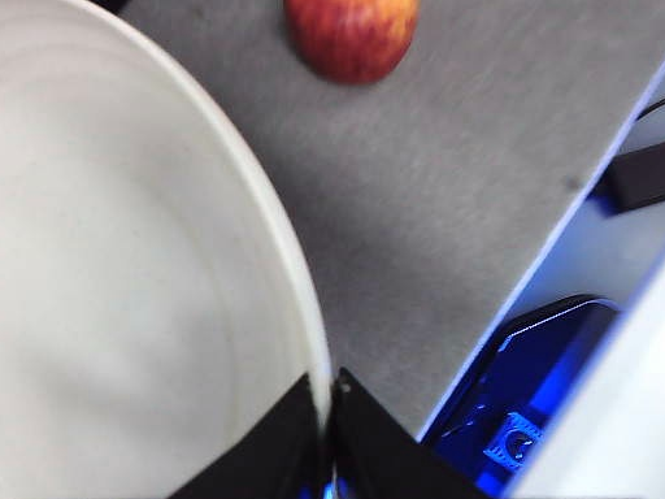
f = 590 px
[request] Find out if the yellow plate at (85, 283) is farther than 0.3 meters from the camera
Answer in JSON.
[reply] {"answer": false}
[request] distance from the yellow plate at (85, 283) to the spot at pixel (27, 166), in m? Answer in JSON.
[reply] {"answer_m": 0.040}
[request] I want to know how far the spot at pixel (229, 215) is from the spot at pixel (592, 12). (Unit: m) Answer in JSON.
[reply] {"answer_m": 0.305}
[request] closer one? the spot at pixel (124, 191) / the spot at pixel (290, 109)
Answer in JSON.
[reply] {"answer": "spot at pixel (124, 191)"}
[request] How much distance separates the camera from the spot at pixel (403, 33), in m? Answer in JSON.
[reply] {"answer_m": 0.333}
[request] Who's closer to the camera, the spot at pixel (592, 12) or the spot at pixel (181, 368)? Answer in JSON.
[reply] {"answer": "spot at pixel (181, 368)"}
